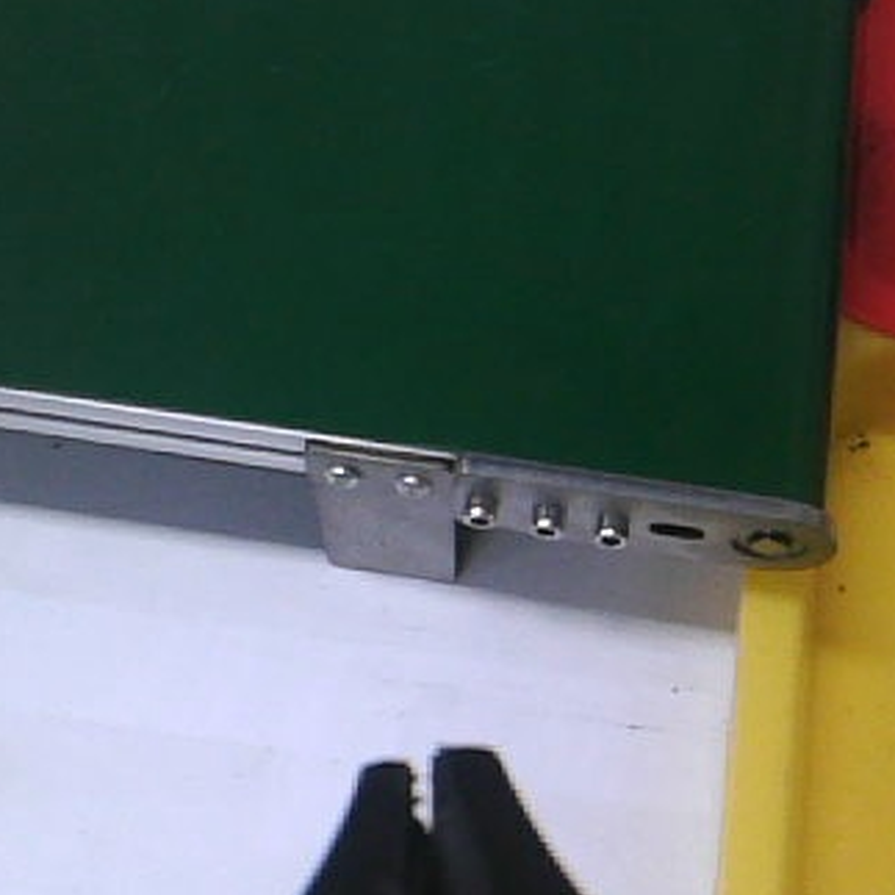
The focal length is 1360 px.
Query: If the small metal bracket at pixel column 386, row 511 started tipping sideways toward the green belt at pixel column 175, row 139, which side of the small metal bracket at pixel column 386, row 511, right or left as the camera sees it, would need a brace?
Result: Left.
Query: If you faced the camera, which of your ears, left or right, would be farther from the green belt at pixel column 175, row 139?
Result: Left.
